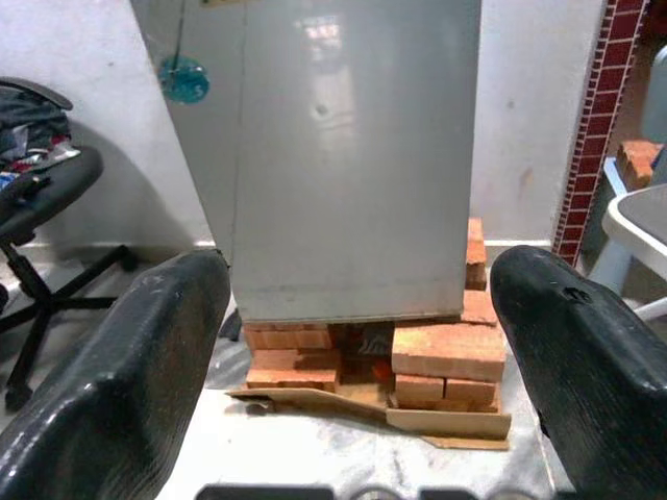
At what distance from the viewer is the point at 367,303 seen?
84.6 cm

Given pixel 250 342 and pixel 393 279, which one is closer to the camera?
pixel 393 279

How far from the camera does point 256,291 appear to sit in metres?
0.851

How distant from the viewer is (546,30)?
0.894 meters

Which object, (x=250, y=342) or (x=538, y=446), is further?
(x=250, y=342)

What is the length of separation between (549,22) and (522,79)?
12.0 centimetres

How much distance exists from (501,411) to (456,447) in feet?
0.419

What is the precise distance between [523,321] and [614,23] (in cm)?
104.5

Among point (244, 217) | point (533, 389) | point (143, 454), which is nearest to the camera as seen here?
point (143, 454)

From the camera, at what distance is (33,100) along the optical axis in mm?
1092

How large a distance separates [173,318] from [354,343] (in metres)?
1.031

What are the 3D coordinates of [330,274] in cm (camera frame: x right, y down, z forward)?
(-0.9, 4.3, 81.0)

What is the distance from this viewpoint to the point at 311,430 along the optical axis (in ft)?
2.988

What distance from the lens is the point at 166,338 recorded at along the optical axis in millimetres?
67

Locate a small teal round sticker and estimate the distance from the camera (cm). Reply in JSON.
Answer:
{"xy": [184, 78], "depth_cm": 61.4}

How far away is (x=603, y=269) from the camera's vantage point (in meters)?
1.023

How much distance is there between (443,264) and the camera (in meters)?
0.786

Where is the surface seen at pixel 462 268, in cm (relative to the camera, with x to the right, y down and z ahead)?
(23.5, 3.0, 78.9)
